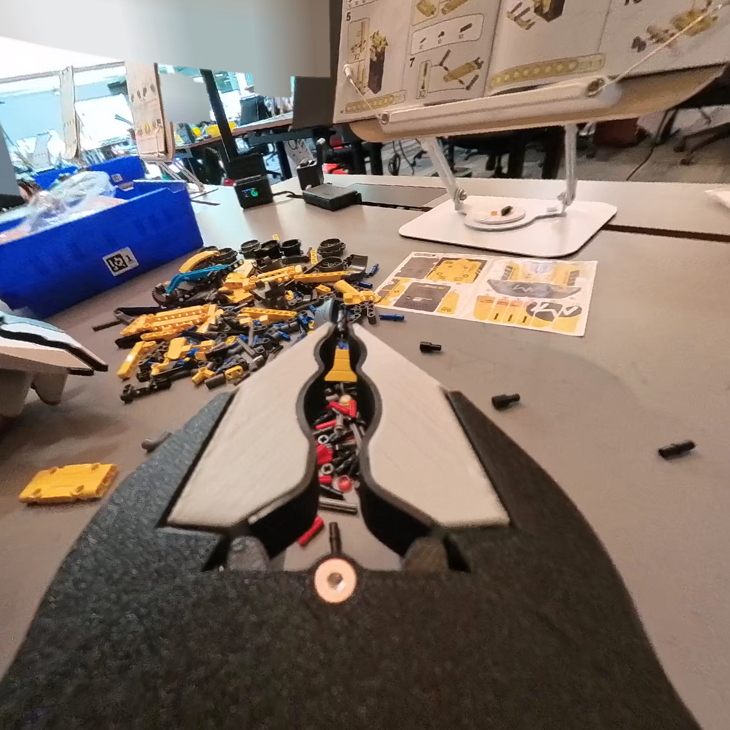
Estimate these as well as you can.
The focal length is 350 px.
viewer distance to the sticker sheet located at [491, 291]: 13.3 inches.
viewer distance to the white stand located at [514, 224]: 17.1 inches.
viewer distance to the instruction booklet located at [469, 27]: 12.2 inches.
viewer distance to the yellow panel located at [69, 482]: 8.6 inches.
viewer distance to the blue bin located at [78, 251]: 17.8 inches.
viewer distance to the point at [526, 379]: 9.7 inches.
